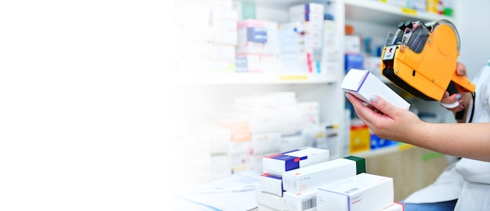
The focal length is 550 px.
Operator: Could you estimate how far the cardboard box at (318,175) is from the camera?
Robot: 84.5 centimetres
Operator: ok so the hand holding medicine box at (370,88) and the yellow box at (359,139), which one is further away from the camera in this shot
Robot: The yellow box
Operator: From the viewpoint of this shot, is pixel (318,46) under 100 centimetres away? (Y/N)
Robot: N
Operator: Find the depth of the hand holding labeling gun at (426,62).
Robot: 101.6 centimetres
